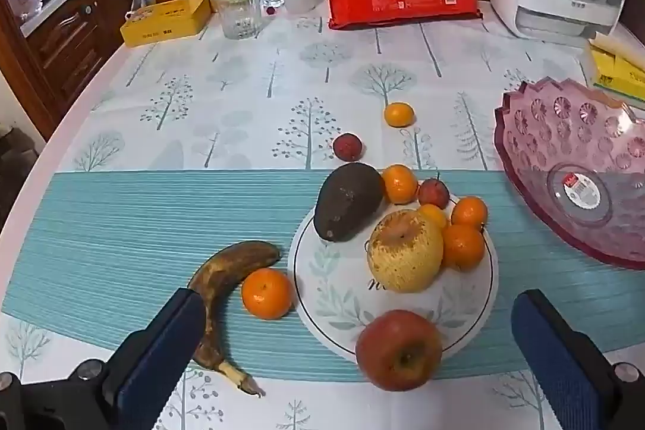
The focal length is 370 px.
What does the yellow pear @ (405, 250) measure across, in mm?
I'd estimate 63 mm.
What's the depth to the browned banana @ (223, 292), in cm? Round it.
About 31 cm from the camera.
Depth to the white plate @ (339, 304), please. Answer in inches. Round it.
Looks like 13 in.
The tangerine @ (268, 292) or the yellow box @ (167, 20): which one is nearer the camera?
Closer: the tangerine
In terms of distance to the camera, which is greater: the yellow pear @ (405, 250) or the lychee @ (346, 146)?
The lychee is the farther one.
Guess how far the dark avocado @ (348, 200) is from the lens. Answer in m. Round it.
Looks like 0.33 m.
